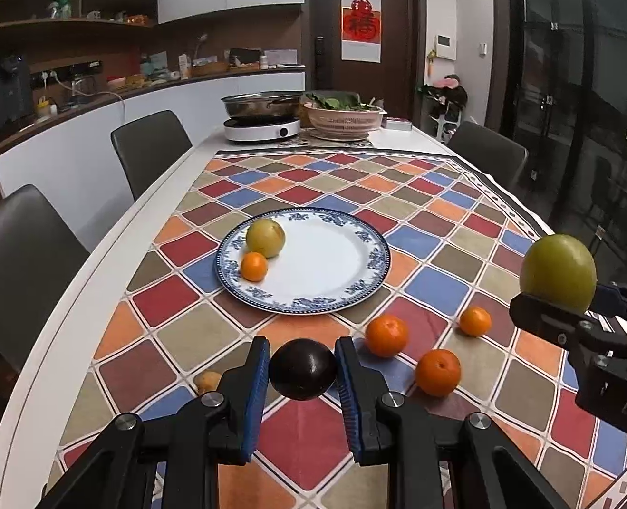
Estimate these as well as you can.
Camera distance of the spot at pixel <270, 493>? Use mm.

Roughly 151 millimetres from the viewpoint.

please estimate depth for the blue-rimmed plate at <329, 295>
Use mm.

Roughly 305 millimetres.

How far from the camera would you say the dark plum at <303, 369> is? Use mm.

97 millimetres or so.

